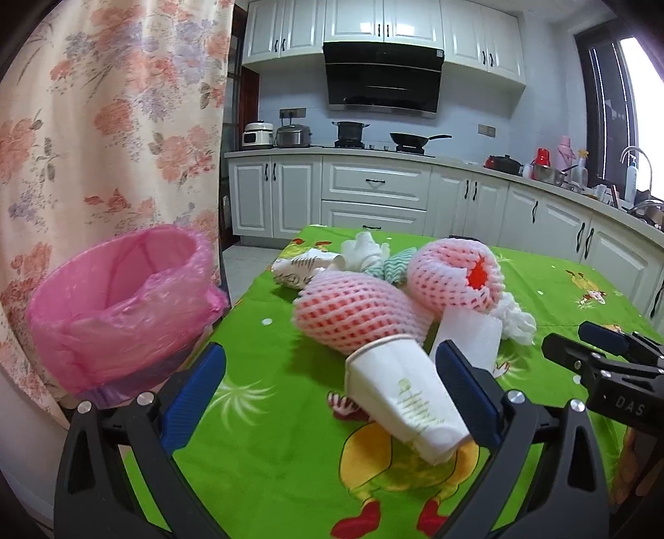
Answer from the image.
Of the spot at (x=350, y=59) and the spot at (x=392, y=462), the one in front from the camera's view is the spot at (x=392, y=462).
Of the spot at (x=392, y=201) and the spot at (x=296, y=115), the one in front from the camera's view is the spot at (x=392, y=201).
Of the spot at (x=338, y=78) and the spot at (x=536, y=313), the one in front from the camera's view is the spot at (x=536, y=313).
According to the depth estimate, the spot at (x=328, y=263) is 1 foot from the camera.
